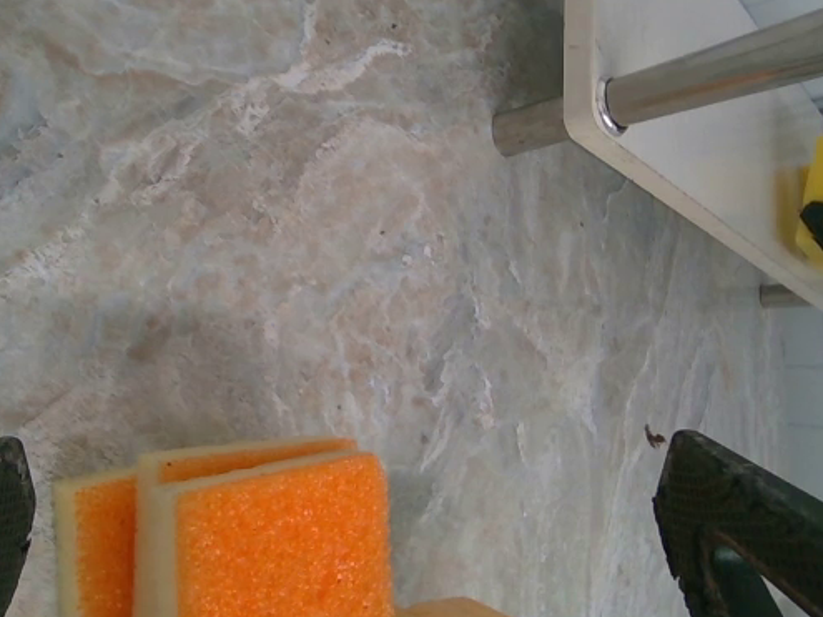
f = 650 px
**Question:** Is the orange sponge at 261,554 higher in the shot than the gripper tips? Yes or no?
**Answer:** No.

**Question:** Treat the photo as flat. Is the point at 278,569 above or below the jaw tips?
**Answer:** In the photo, the point at 278,569 is below the jaw tips.

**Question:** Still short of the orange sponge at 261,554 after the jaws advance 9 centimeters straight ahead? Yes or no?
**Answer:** no

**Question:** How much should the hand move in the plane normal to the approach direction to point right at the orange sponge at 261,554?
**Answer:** The in-plane displacement from the gripper axis to the orange sponge at 261,554 amounts to 21 millimeters left and 74 millimeters down.

